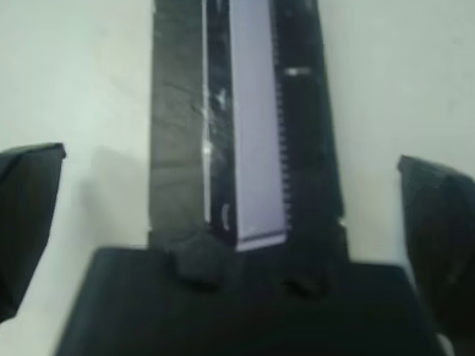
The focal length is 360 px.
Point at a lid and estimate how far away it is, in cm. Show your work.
Location: (238, 144)
Edges: (152, 120), (329, 114)
Apparent span = √((329 − 152)² + (120 − 114)²) = 177 px
Physical span ≈ 5.3 cm
Distance = focal length × physical span / apparent span = 360 × 5.3 / 177 = 10.8 cm
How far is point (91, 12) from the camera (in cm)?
15.0
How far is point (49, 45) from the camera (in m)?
0.146
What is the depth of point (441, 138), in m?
0.131
